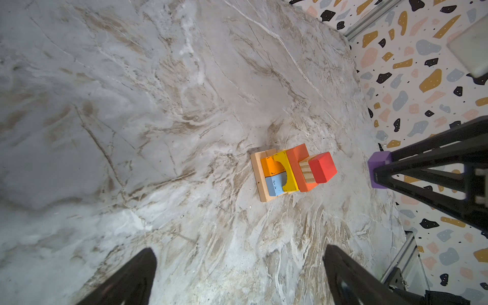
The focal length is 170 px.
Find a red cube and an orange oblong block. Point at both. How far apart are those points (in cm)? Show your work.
Red cube: pixel (322, 166), depth ≈ 21.6 cm
Orange oblong block: pixel (273, 167), depth ≈ 27.0 cm
Offset in the image plane ≈ 5.2 cm
Depth offset = 27.0 − 21.6 = 5.4 cm
Distance = √(offset in the image plane² + depth offset²) = √(5.2² + 5.4²) = 7.5 cm
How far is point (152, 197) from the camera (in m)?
0.199
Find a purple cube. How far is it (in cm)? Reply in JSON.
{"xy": [380, 159], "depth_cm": 18.2}
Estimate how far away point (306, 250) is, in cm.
31.6
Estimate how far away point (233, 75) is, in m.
0.303
